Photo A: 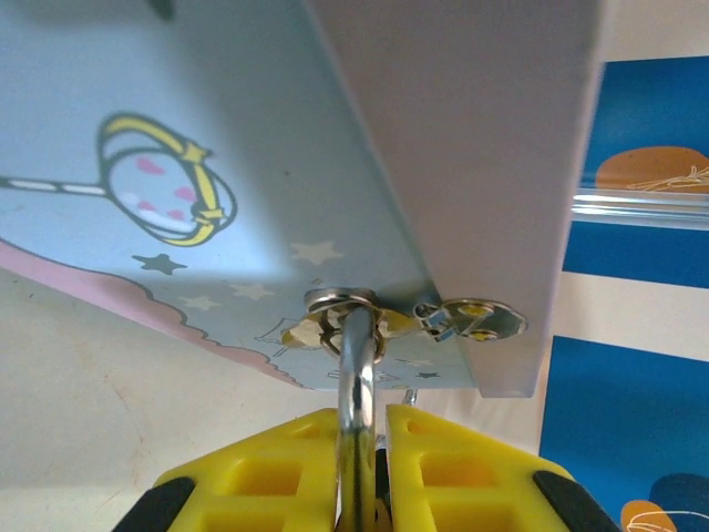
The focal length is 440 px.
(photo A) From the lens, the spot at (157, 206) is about 6cm away.
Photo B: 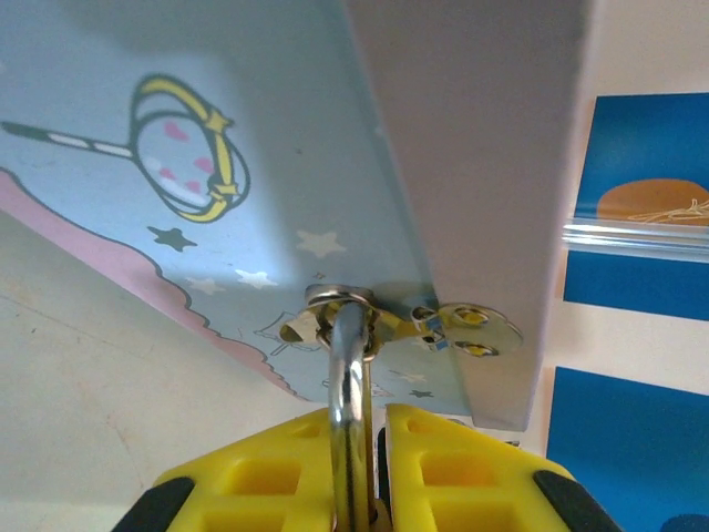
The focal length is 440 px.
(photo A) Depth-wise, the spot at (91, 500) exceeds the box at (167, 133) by 6cm.
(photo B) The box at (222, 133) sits 6cm from the camera.
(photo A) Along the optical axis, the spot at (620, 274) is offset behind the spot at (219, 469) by 61cm.
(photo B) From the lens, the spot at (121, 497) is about 11cm away.
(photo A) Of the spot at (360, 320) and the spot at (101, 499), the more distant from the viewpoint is the spot at (101, 499).
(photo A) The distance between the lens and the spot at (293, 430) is 8cm.
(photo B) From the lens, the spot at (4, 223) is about 8cm away.
